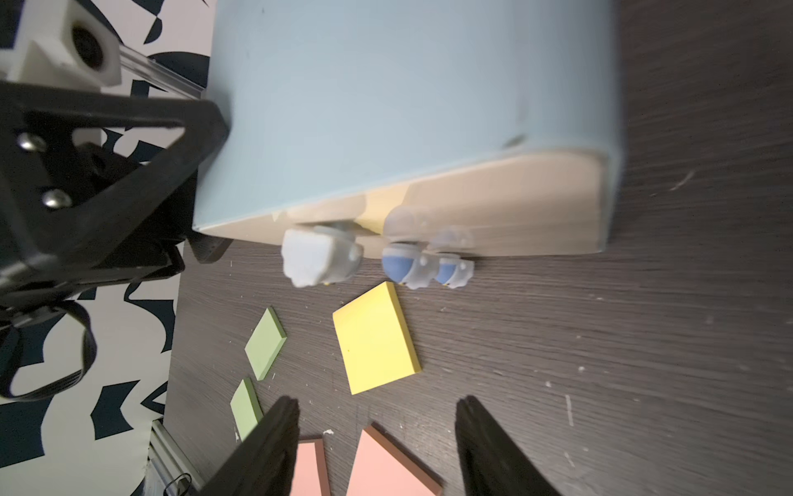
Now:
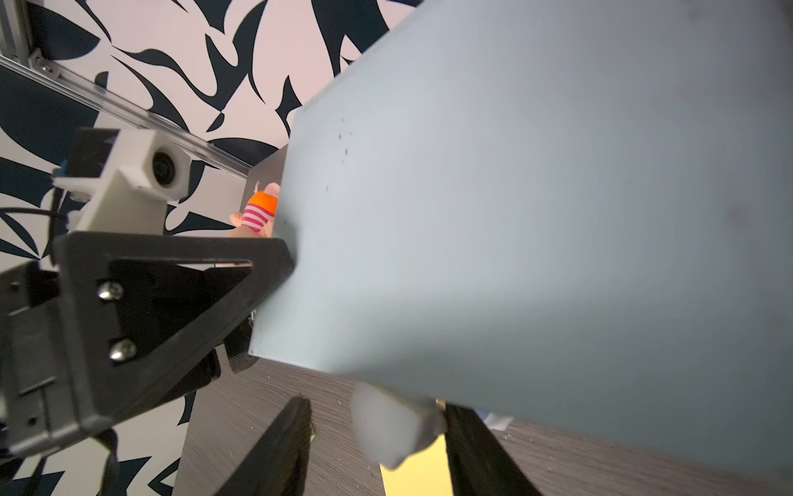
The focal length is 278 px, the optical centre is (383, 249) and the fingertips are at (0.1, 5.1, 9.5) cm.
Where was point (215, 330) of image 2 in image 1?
[152, 185]
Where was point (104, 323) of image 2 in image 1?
[31, 173]
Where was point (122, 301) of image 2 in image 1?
[50, 157]
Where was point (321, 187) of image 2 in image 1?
[244, 54]
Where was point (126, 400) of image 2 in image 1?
[69, 241]
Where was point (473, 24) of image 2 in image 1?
out of view
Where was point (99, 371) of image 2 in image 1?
[33, 214]
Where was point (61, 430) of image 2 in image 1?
[9, 269]
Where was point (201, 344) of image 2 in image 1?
[139, 199]
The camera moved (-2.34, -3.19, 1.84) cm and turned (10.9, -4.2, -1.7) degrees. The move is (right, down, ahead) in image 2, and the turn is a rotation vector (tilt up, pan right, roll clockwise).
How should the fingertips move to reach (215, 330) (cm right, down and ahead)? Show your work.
Match in image 1: (152, 185)
Lens distortion: small, but non-square pixels can throw off triangulation
Depth by eye ≈ 10.9 cm
Right of the camera ≈ -6.6 cm
Down from the camera ≈ 2.9 cm
Offset = (right, down, depth) - fingertips = (-6.6, 2.9, 10.9) - (0.1, 5.1, 9.5) = (-6.7, -2.2, 1.4) cm
Is that point where the fingertips would close? no
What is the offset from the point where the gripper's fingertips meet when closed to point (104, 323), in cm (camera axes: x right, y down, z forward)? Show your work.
Match in image 1: (31, 173)
Lens distortion: small, but non-square pixels can throw off triangulation
Depth by eye ≈ 9.1 cm
Right of the camera = (x - centre x) * depth / focal length = (104 - 383) * 9.1 / 278 = -9.1 cm
Down from the camera = (y - centre y) * depth / focal length = (323 - 249) * 9.1 / 278 = 2.4 cm
Offset = (right, down, depth) - fingertips = (-9.1, 2.4, 9.1) - (0.1, 5.1, 9.5) = (-9.2, -2.7, -0.4) cm
Is that point where the fingertips would close? no
